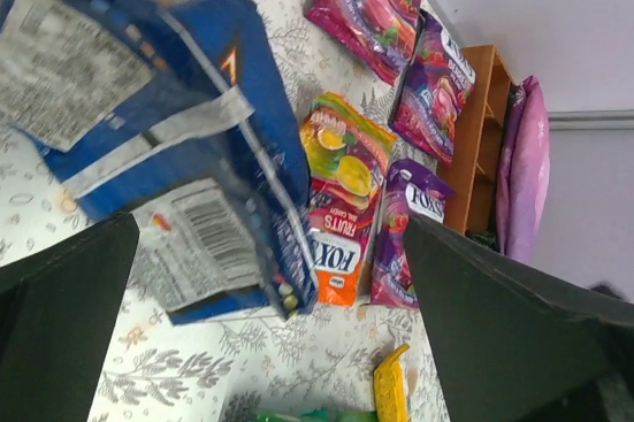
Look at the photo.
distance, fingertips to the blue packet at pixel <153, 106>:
6.8 cm.
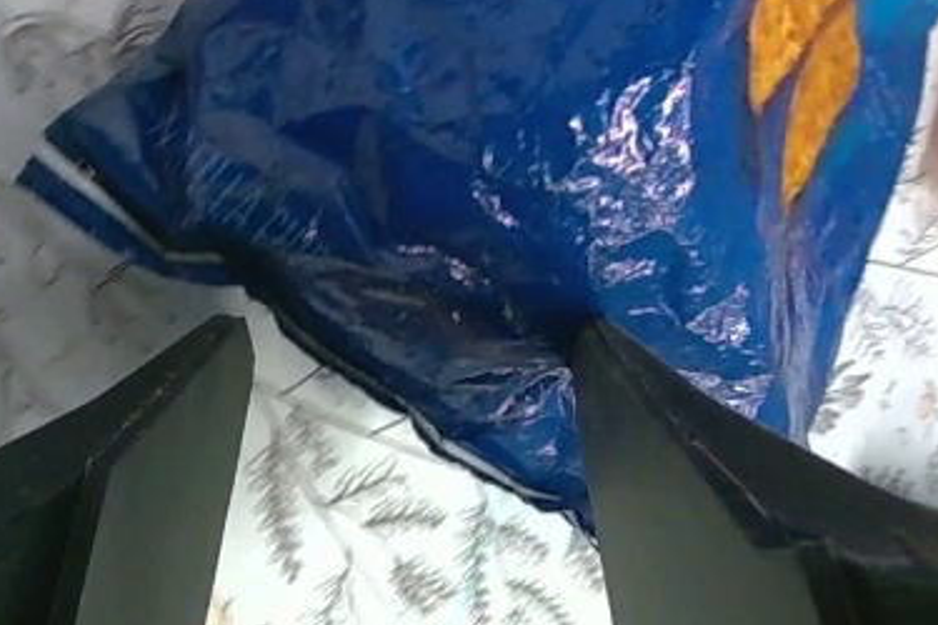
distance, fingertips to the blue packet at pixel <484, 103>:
4.7 cm.
